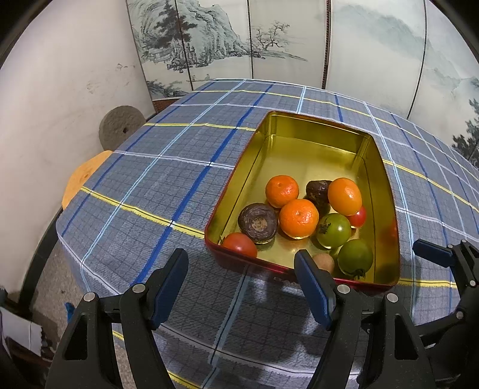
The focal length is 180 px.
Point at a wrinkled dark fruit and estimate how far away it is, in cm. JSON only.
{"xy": [257, 219], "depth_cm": 17.4}
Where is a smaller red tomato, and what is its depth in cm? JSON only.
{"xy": [236, 242], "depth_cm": 15.7}
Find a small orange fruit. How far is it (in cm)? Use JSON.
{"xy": [300, 215], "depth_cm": 16.6}
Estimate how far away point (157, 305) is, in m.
0.064
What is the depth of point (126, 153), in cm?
31.6
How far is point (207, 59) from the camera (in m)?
0.966
